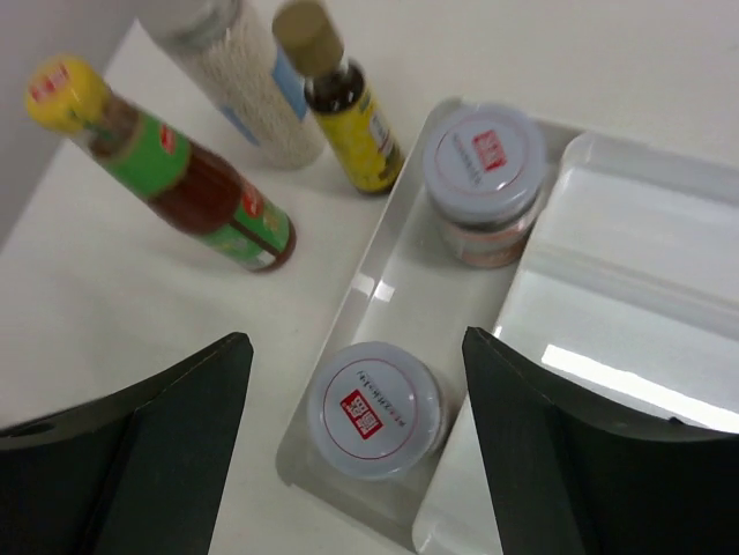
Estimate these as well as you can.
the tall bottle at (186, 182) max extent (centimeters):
19
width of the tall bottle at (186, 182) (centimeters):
4
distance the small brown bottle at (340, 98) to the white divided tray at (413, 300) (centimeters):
14
